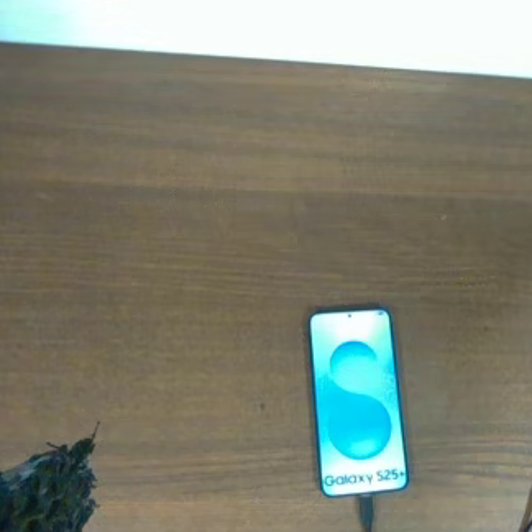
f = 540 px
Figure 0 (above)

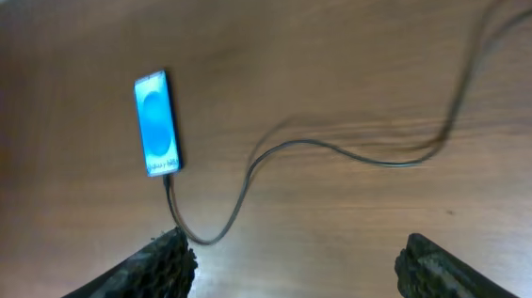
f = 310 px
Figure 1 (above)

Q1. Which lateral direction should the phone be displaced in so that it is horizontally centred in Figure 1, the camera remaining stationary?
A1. right

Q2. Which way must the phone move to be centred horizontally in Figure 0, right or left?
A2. left

